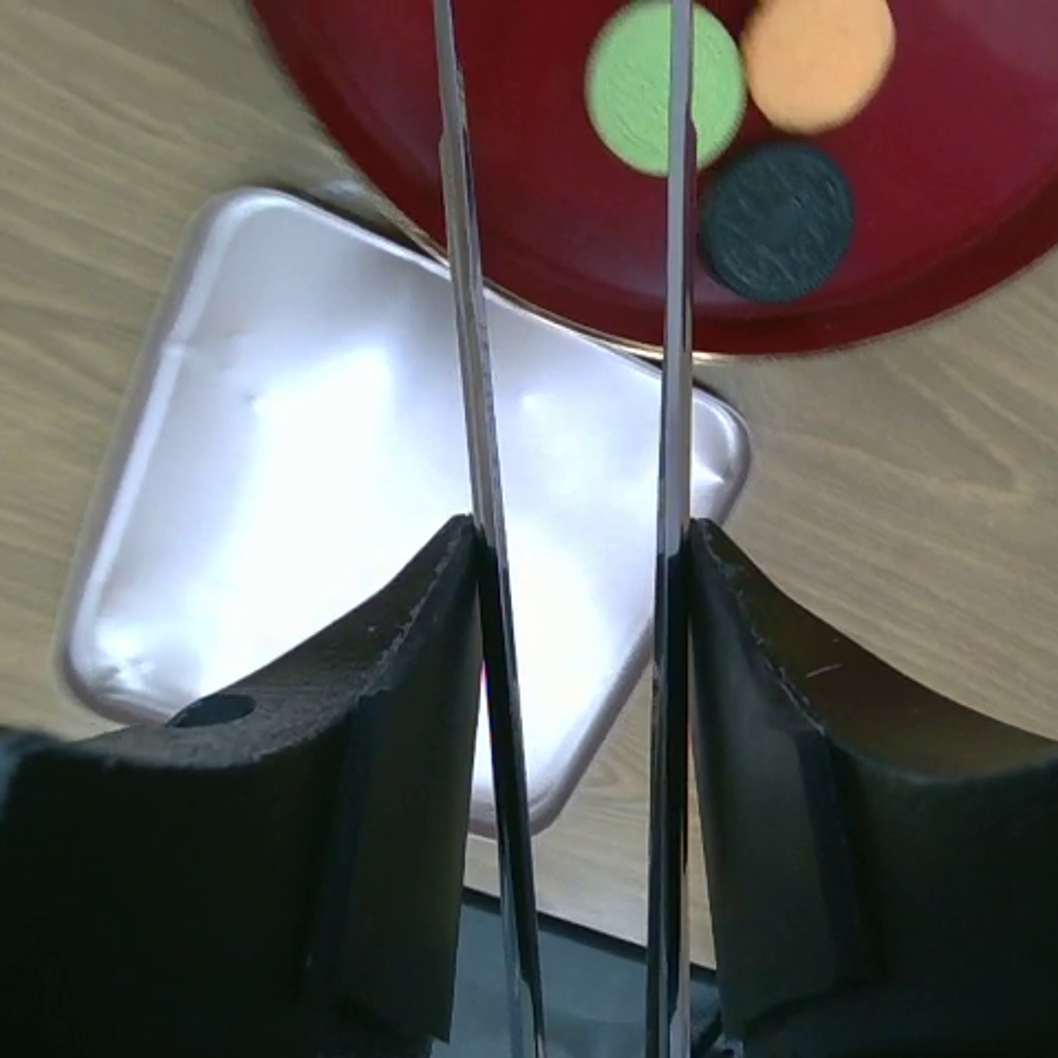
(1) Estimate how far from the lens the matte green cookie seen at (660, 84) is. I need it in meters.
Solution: The depth of the matte green cookie seen at (660, 84) is 0.233 m.
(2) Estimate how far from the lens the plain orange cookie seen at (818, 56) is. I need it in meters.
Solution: The depth of the plain orange cookie seen at (818, 56) is 0.230 m.
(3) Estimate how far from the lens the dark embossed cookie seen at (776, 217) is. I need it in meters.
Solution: The depth of the dark embossed cookie seen at (776, 217) is 0.245 m.
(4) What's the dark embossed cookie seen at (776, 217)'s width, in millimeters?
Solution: The dark embossed cookie seen at (776, 217) has a width of 44 mm.
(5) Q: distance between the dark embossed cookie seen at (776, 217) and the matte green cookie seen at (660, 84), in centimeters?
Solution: The straight-line distance between the dark embossed cookie seen at (776, 217) and the matte green cookie seen at (660, 84) is 4.8 cm.
